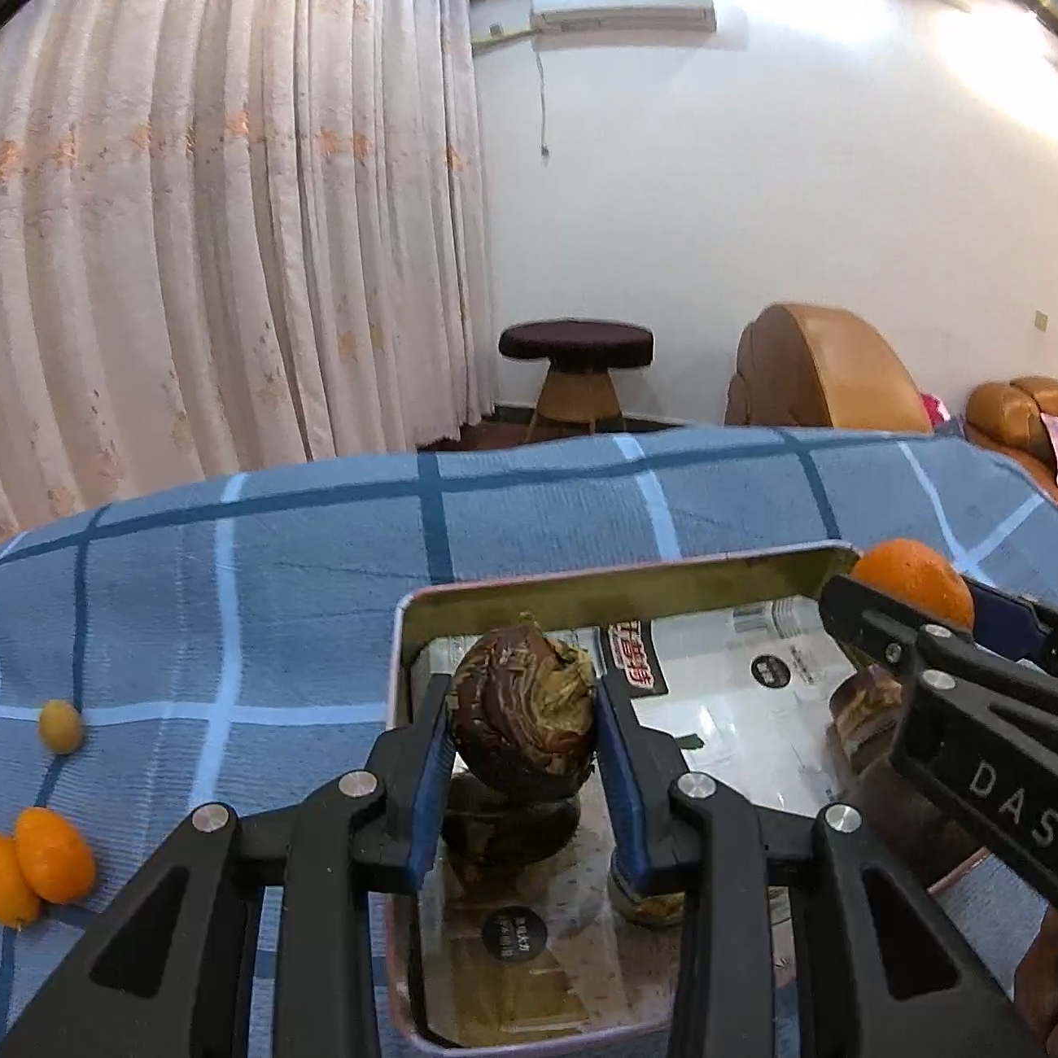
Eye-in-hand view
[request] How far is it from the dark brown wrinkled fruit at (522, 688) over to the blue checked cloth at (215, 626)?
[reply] 18.1 cm.
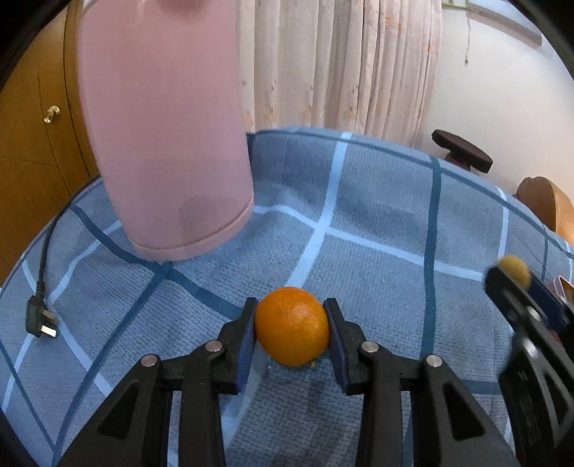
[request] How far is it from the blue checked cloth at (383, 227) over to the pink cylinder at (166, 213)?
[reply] 18.0 cm.
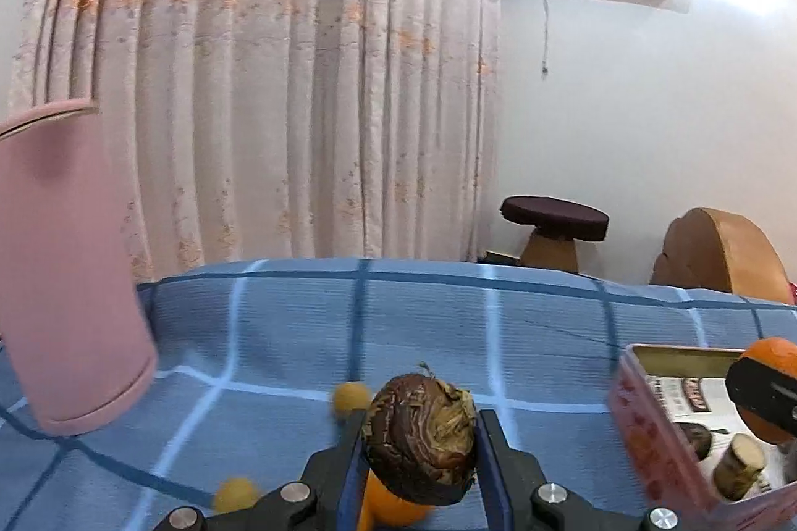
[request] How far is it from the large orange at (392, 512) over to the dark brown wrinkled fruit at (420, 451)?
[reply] 9.0 cm.
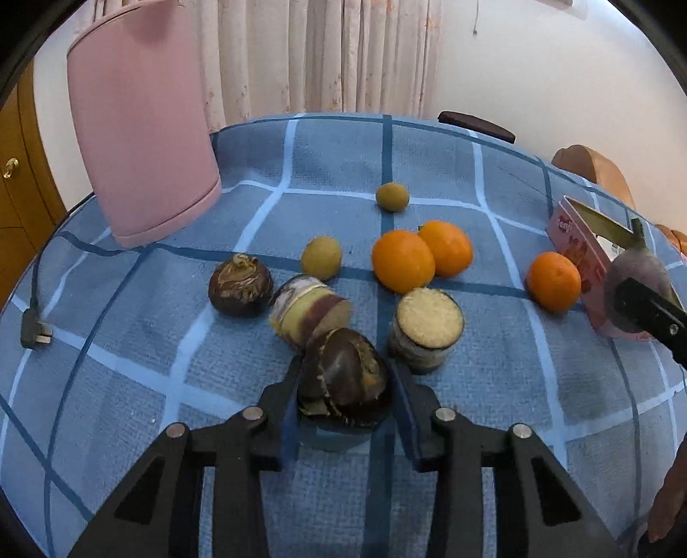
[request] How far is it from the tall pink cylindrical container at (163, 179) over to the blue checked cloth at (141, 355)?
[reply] 14.5 cm.
